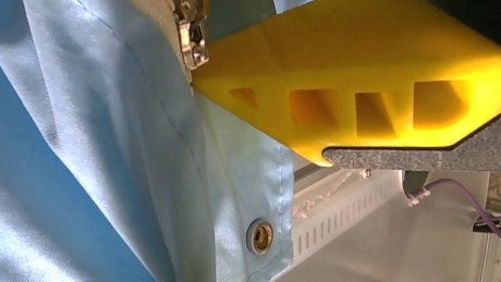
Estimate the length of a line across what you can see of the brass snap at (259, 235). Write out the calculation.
Real size ≈ 1.2 cm
Endpoints: (259, 218), (259, 254)
Size in the image = 254 - 218 = 36 px
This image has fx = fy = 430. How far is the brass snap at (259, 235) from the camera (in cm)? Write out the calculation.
Depth = focal length * real size / size in the image = 430 * 1.2 / 36 = 14.3 cm
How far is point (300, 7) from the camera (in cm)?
10.8
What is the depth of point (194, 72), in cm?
9.8
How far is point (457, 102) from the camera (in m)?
0.079
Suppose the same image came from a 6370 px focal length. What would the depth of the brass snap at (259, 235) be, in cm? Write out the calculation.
Depth = focal length * real size / size in the image = 6370 * 1.2 / 36 = 212.3 cm
